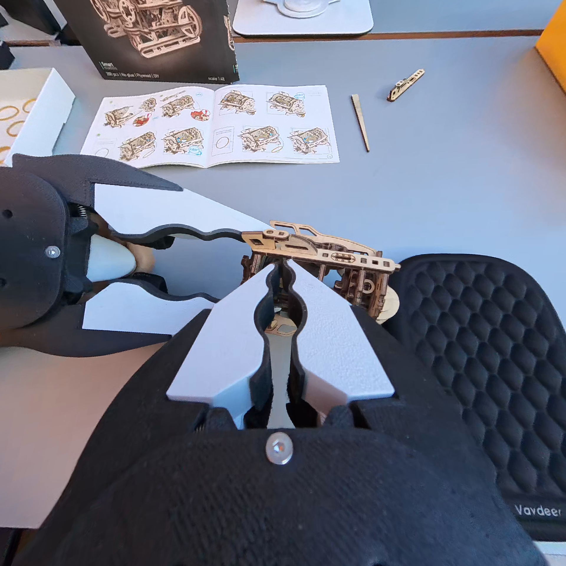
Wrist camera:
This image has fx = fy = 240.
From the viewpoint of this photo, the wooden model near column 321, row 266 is 0.14m away.
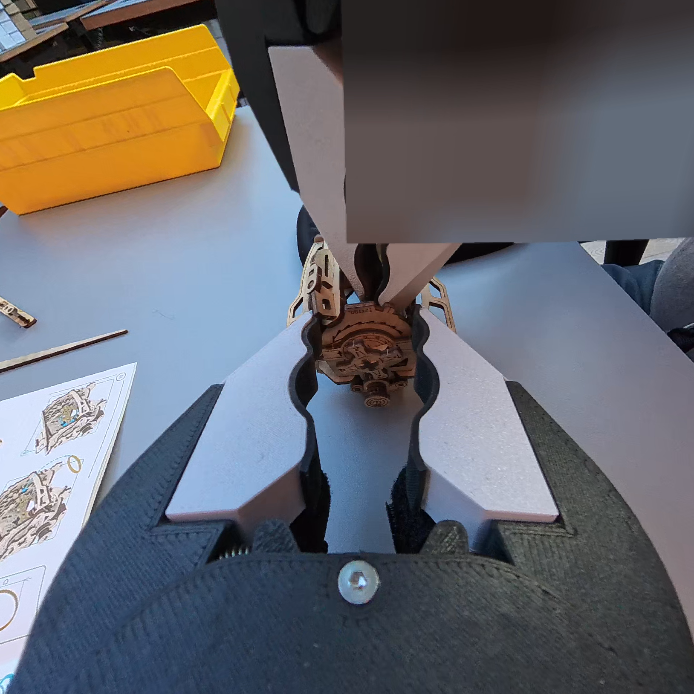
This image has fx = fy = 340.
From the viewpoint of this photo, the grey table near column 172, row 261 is 0.32m away.
